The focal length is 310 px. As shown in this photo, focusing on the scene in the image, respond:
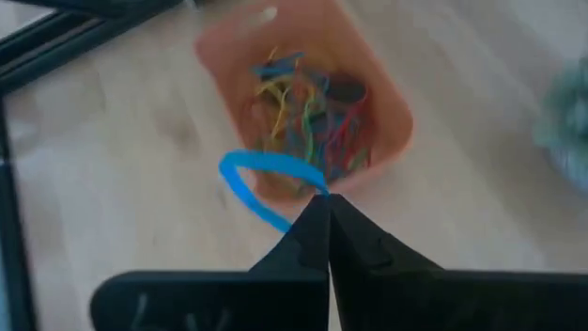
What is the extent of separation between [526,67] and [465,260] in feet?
0.71

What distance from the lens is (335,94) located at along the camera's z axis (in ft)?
0.99

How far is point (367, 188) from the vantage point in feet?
1.00

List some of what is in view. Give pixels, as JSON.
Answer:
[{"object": "blue rubber band", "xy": [260, 183]}]

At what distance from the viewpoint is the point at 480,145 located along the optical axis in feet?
0.99

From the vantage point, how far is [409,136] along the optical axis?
9.14 inches

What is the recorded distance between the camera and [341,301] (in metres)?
0.08

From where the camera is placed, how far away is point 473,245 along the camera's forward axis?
27.6cm

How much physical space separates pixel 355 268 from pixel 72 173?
40.2cm

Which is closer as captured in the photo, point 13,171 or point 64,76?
point 13,171

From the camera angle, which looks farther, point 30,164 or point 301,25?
point 30,164

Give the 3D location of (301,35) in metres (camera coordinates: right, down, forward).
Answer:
(0.008, -0.147, 0.344)

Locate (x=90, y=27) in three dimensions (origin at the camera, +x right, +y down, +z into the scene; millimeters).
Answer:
(-271, -183, 400)

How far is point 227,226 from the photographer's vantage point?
31.3 cm

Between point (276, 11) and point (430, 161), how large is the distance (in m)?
0.22

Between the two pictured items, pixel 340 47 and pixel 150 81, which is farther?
pixel 150 81

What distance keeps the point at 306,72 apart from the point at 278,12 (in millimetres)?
67

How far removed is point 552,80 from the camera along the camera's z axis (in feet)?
1.02
